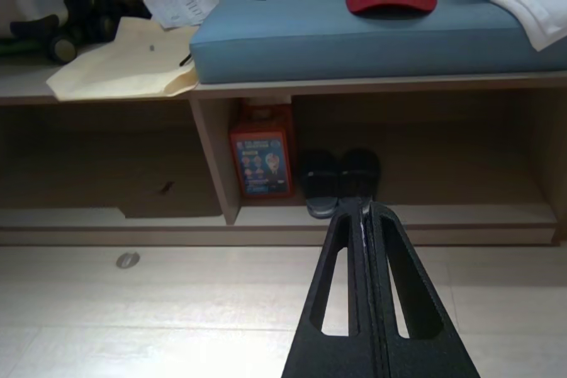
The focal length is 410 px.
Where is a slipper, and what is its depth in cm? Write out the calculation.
Position in the image: (319, 166)
Endpoints: (301, 183), (337, 183)
Size in the image = 337 - 301 = 36 px
Physical size ≈ 9.6 cm
Depth = focal length * physical size / size in the image = 410 * 9.6 / 36 = 109.3 cm
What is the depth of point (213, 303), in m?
0.949
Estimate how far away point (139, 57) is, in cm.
91.6
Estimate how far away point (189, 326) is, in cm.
90.6
